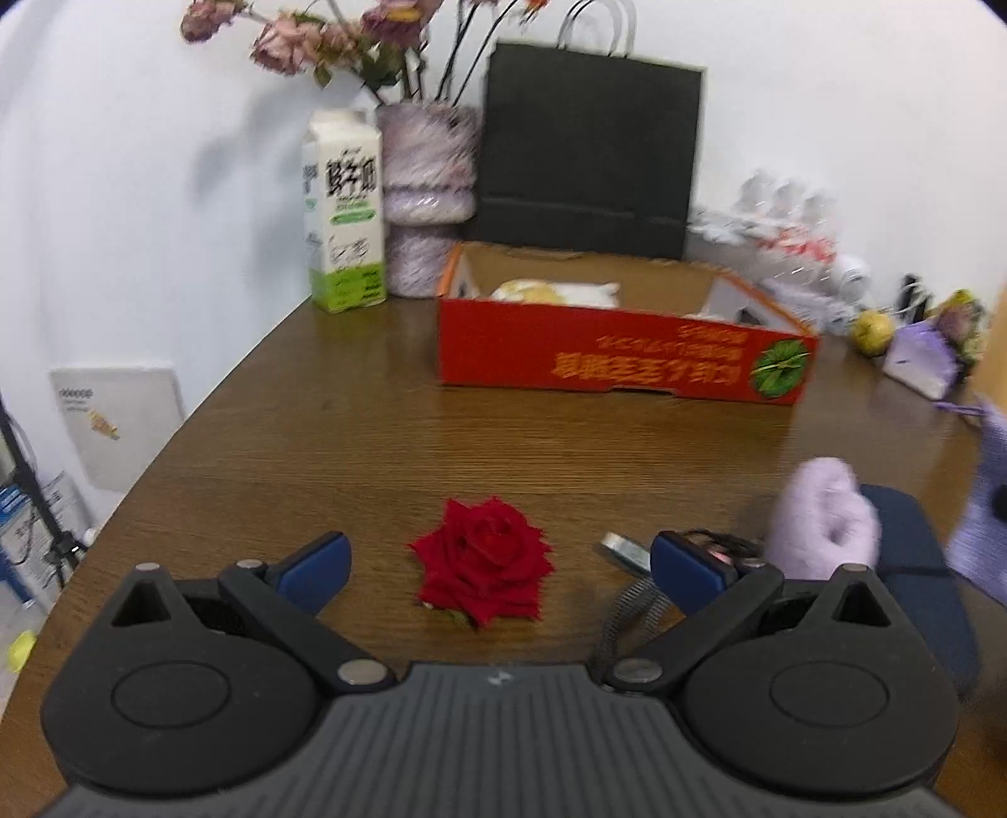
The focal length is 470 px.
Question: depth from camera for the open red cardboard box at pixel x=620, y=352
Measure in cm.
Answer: 33.9 centimeters

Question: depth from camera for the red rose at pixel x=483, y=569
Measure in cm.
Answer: 17.4 centimeters

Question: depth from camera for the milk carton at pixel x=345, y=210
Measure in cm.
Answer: 44.8 centimeters

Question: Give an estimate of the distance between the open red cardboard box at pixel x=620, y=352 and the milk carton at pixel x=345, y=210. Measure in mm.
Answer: 328 millimeters

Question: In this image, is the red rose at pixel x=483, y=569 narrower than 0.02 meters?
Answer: no

